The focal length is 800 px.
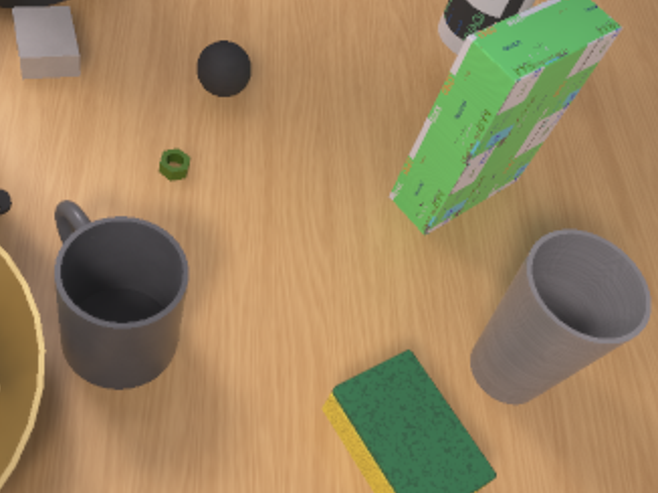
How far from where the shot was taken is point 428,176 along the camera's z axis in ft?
1.778

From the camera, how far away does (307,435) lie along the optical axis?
1.538 feet

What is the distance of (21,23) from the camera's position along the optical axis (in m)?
0.568

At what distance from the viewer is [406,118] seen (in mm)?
636

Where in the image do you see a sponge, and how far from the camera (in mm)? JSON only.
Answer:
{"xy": [406, 441], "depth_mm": 447}

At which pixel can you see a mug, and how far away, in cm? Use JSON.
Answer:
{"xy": [118, 289], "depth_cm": 48.8}

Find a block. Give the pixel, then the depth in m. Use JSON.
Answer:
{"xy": [47, 43], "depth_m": 0.563}

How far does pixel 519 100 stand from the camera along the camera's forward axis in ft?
1.574
